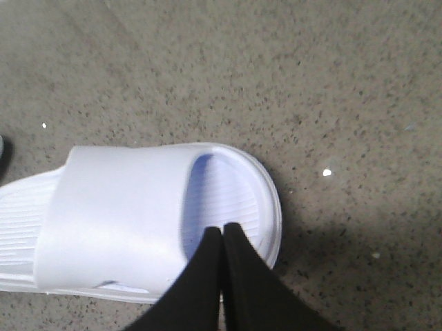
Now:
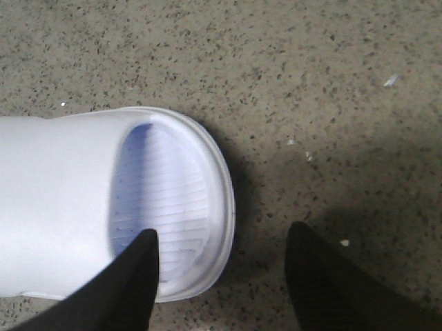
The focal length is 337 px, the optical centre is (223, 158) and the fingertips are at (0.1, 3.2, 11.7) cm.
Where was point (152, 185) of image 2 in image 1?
[211, 204]
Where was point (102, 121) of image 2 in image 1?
[175, 151]
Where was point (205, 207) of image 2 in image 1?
[256, 219]
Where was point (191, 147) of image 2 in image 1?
[246, 171]
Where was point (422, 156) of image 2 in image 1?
[439, 184]
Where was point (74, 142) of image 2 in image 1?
[155, 165]
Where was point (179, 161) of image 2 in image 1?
[234, 184]
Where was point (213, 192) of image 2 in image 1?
[263, 206]
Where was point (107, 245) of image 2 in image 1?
[179, 245]
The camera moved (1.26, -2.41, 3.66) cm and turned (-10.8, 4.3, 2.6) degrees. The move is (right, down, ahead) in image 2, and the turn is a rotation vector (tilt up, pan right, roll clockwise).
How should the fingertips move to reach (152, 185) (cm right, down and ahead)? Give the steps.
Match in image 1: (211, 204)
Lens distortion: small
Corrected for the turn = (211, 204) rotated by (10.8, -4.3, -2.6) degrees = (186, 141)
Disparity in y = 141 - 185 = -44 px
Pixels from centre = 141 - 158 = -17 px
Depth = (focal length · move down - pixels from centre · move ahead) / disparity = (337 · (-2.41) - (-17) · 3.66) / (-44) = (-812.17 - (-62.22)) / (-44) = -749.95 / (-44) = 17.0 cm
Right of the camera = (x - centre x) · depth / focal length = (152 - 223) · 17.0 / 337 = -3.6 cm
Down from the camera = (y - centre y) · depth / focal length = (185 - 158) · 17.0 / 337 = 1.4 cm
From the fingertips = (right, down, depth) - fingertips = (-3.6, 1.4, 17.0) - (0.1, 3.2, 11.7) = (-3.7, -1.8, 5.3) cm
Is that point where the fingertips would close? no
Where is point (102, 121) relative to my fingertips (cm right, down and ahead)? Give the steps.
Match in image 1: (175, 151)
Lens distortion: small
Corrected for the turn = (175, 151) rotated by (10.8, -4.3, -2.6) degrees = (146, 89)
Disparity in x = 146 - 102 = 44 px
Pixels from centre = 146 - 223 = -77 px
Depth = (focal length · move right - pixels from centre · move ahead) / disparity = (337 · 1.26 - (-77) · 3.66) / 44 = (424.62 - (-281.82)) / 44 = 706.44 / 44 = 16.1 cm
Right of the camera = (x - centre x) · depth / focal length = (102 - 223) · 16.1 / 337 = -5.8 cm
Down from the camera = (y - centre y) · depth / focal length = (121 - 158) · 16.1 / 337 = -1.8 cm
From the fingertips = (right, down, depth) - fingertips = (-5.8, -1.8, 16.1) - (0.1, 3.2, 11.7) = (-5.9, -5.0, 4.4) cm
Is that point where the fingertips would close? no
